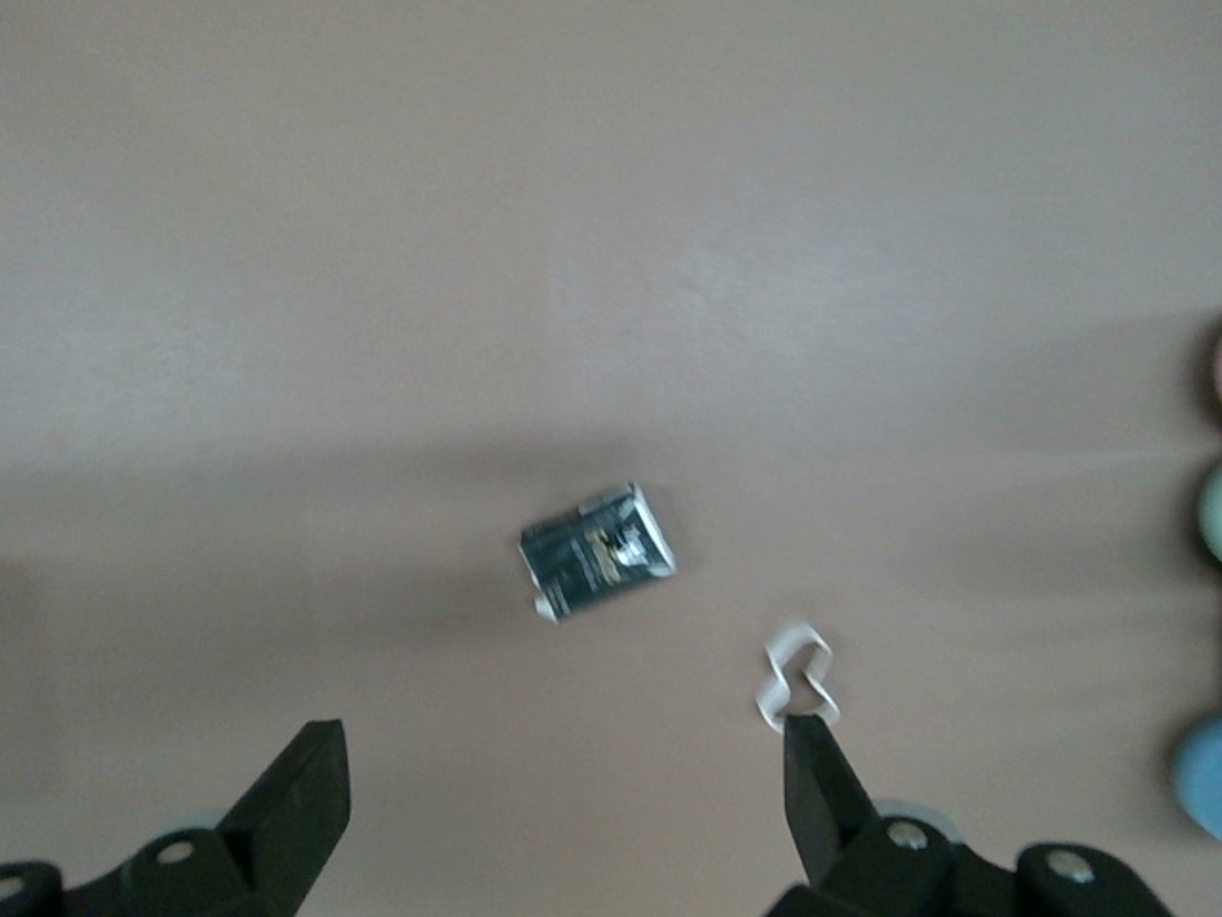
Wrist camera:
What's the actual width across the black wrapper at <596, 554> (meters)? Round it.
0.05 meters
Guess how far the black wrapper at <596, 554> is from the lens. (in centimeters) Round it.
41 centimeters
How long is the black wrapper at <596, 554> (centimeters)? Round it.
8 centimeters
